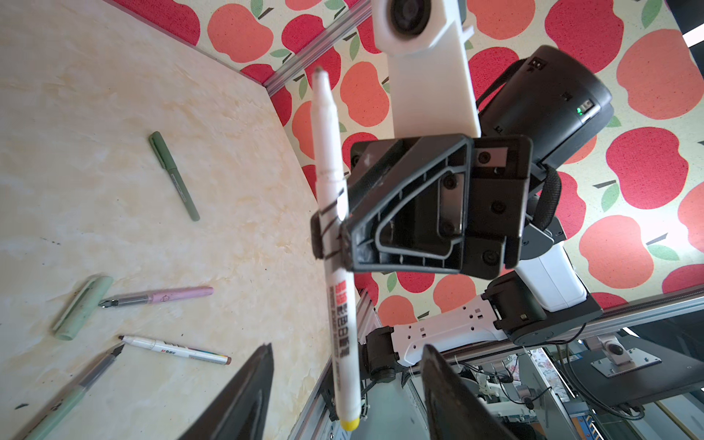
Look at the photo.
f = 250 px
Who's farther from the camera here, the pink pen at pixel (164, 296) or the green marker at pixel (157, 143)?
green marker
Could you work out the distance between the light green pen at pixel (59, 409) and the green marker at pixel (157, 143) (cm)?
30.2
